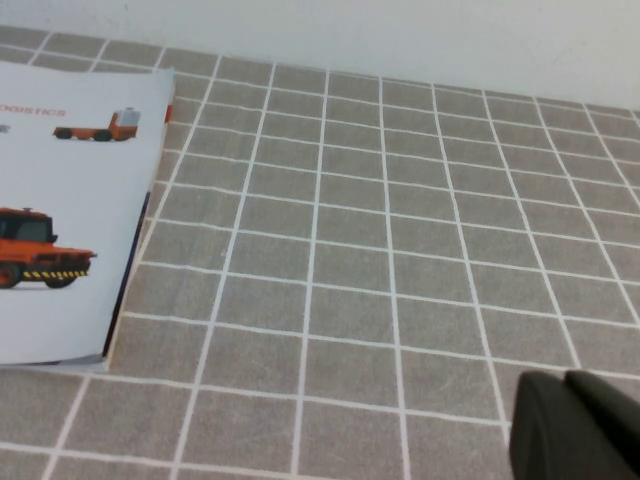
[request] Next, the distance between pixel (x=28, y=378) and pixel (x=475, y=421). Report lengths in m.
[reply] 0.207
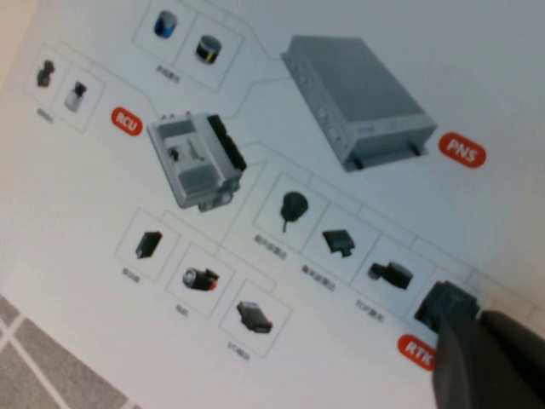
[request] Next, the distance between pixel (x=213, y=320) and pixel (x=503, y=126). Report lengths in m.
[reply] 0.090
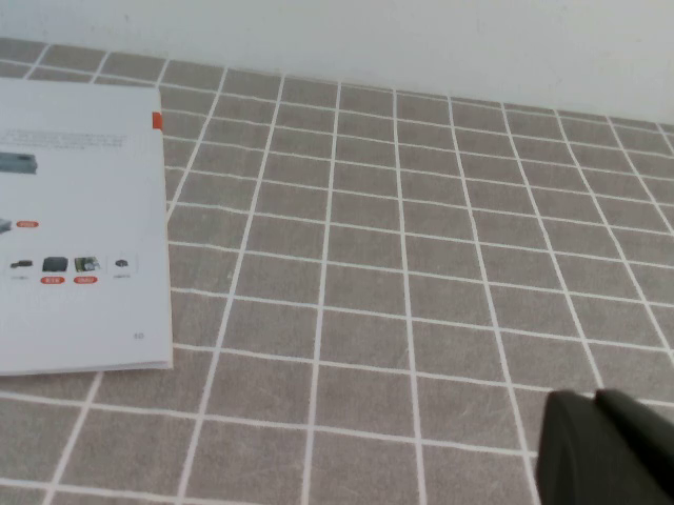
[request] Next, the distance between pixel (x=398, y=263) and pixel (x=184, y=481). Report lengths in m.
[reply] 0.183
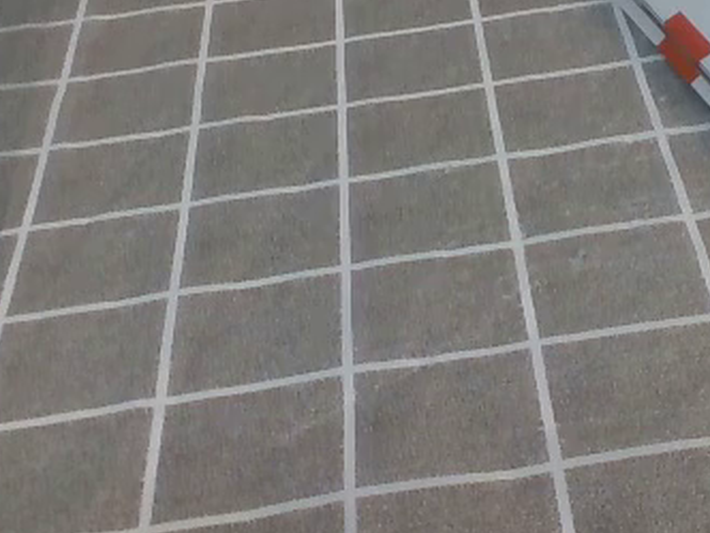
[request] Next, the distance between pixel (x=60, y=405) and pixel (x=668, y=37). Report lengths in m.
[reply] 0.217
